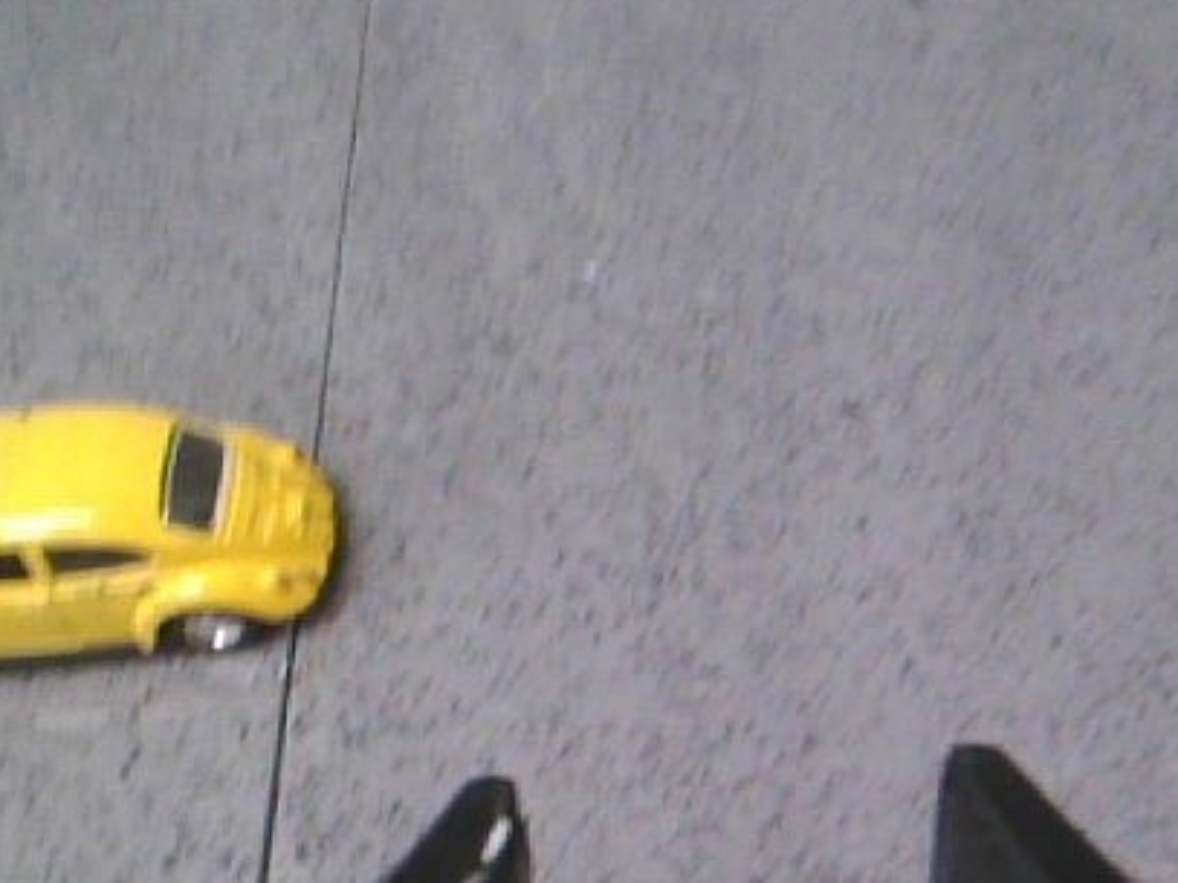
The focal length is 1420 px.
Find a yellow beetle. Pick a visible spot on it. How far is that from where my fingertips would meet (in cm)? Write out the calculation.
Where the fingertips would meet: at (754, 870), depth ≈ 11.7 cm
Yellow beetle: at (68, 528), depth ≈ 26.8 cm
Forward = object depth − fingertip depth = 26.8 − 11.7 = 15.1 cm
Right of the fingertips ≈ -12.4 cm
Down from the fingertips ≈ -2.3 cm
Total distance = √(forward² + right² + down²) = √(15.1² + (-12.4)² + (-2.3)²) = 19.7 cm
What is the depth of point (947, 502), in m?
0.311
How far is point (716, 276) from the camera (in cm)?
36.0
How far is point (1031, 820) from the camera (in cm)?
10.0
